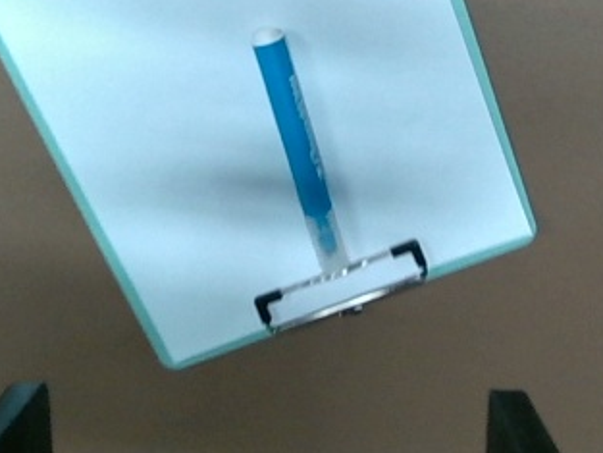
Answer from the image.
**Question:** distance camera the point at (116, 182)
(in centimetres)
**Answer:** Somewhere near 39.2 centimetres.

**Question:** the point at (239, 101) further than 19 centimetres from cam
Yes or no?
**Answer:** yes

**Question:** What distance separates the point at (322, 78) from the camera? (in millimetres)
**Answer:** I'd say 370 millimetres.

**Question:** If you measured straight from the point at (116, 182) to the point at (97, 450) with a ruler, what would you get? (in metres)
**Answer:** They're about 0.173 metres apart.

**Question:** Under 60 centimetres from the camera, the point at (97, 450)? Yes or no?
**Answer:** yes

